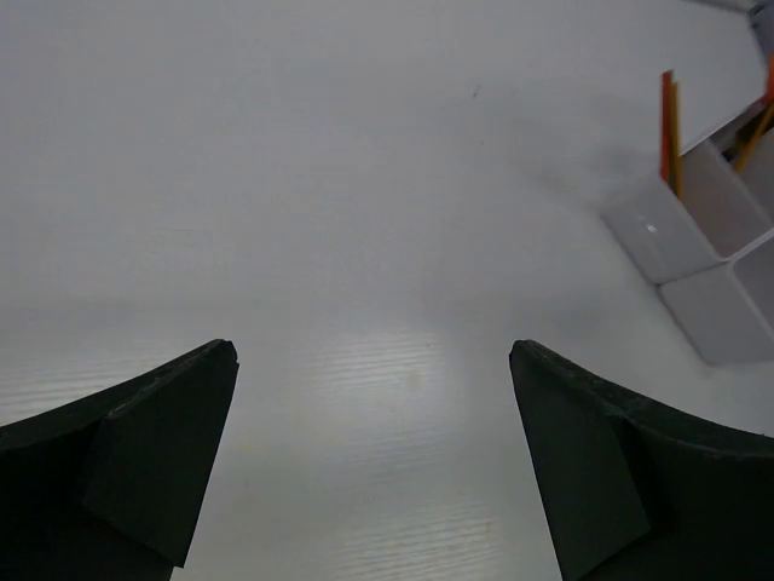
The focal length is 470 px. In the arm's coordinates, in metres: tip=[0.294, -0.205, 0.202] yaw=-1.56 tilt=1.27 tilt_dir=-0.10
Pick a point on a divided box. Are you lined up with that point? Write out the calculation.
Divided box: pixel (677, 236)
Where the gripper would land if it went straight down: (288, 415)
Error right in the image ~ 0.305 m
Error up in the image ~ 0.150 m
Image right, in the arm's axes = (cos(yaw), sin(yaw)) = (cos(-1.56), sin(-1.56)) = (0.011, -1.000)
Image up, in the arm's axes = (-sin(yaw), cos(yaw)) = (1.000, 0.011)
Move = error right * image right + error up * image up = 0.305 * (0.011, -1.000) + 0.150 * (1.000, 0.011) = (0.153, -0.303) m
Goal = tip + move = (0.294, -0.205) + (0.153, -0.303) = (0.447, -0.508) m
Distance to move = sqrt(0.153**2 + (-0.303)**2) = 0.339 m
Lined up (within 0.02 m)? 0.339 >= 0.02, so no
